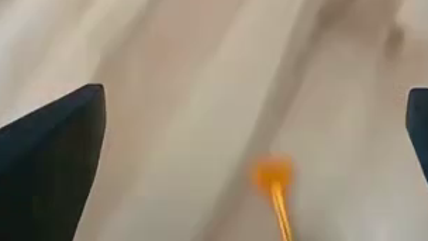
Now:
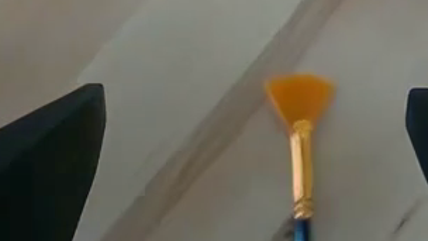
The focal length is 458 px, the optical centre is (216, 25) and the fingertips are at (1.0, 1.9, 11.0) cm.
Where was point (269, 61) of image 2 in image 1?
[248, 155]
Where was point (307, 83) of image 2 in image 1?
[277, 162]
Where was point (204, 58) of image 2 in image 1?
[206, 164]
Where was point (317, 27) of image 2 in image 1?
[275, 127]
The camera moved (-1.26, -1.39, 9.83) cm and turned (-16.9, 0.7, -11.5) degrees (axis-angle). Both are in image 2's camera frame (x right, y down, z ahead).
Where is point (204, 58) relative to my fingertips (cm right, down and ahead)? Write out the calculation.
Match in image 1: (206, 164)
Lens distortion: small
With the camera's turn undone = (206, 164) rotated by (16.9, -0.7, 11.5) degrees = (188, 21)
Shift in y = 21 - 58 = -37 px
Pixels from centre = 21 - 25 = -4 px
Depth = (focal length * move down - pixels from centre * move ahead) / shift = (458 * (-1.39) - (-4) * 9.83) / (-37) = (-636.62 - (-39.32)) / (-37) = -597.3 / (-37) = 16.1 cm
Right of the camera = (x - centre x) * depth / focal length = (204 - 216) * 16.1 / 458 = -0.4 cm
Down from the camera = (y - centre y) * depth / focal length = (58 - 25) * 16.1 / 458 = 1.2 cm
From the fingertips = (right, down, depth) - fingertips = (-0.4, 1.2, 16.1) - (1.0, 1.9, 11.0) = (-1.4, -0.7, 5.1) cm
If I closed now, would that point be between the fingertips? no
